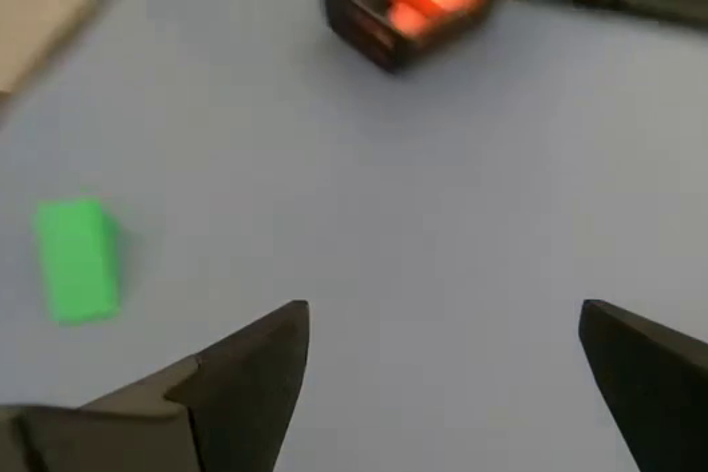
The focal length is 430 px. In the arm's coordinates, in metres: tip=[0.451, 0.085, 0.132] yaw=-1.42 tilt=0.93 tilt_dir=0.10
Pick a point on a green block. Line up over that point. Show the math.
Green block: at (75, 227)
Spot straight below the gripper: (404, 415)
Offset right in the picture ~ -0.177 m
Offset up in the picture ~ 0.084 m
Picture right, in the arm's axes = (cos(yaw), sin(yaw)) = (cos(-1.42), sin(-1.42)) = (0.150, -0.989)
Picture up, in the arm's axes = (-sin(yaw), cos(yaw)) = (0.989, 0.150)
Move = offset right * picture right + offset up * picture up = -0.177 * (0.150, -0.989) + 0.084 * (0.989, 0.150) = (0.057, 0.188) m
Target = tip + move = (0.451, 0.085) + (0.057, 0.188) = (0.508, 0.273) m
Distance to move = sqrt(0.057**2 + 0.188**2) = 0.196 m
Lined up already (within 0.02 m)? 0.196 >= 0.02, so no
